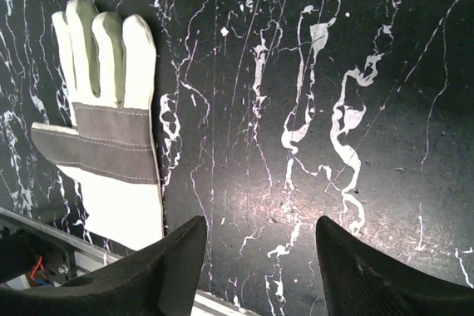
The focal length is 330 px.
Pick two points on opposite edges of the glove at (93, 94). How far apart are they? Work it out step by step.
Real span ~ 25.8 cm
Opposite edges: (90, 2), (99, 234)
Apparent span = sqrt((99 - 90)**2 + (234 - 2)**2) = 232 px
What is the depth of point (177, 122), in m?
0.31
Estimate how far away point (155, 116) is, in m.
0.32
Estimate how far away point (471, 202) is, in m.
0.21
